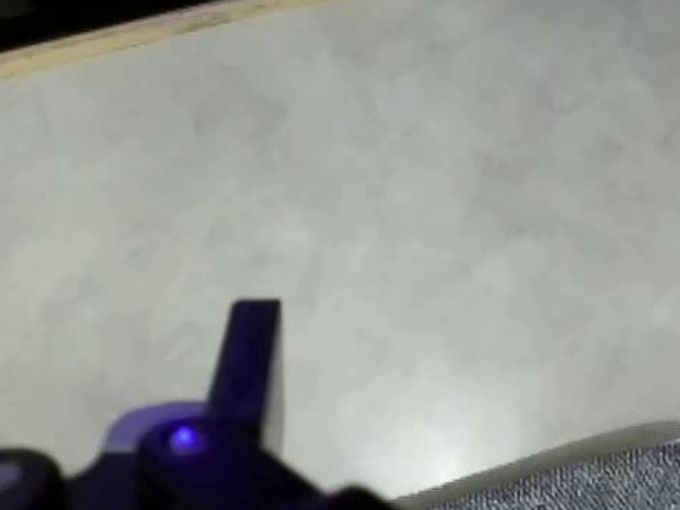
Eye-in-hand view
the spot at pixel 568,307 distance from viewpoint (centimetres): 58.0
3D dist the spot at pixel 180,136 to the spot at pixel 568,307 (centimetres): 22.9
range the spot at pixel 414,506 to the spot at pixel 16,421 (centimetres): 20.8
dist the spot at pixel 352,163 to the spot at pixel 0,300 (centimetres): 18.6
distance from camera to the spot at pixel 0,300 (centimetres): 51.9
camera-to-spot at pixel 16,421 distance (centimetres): 52.5
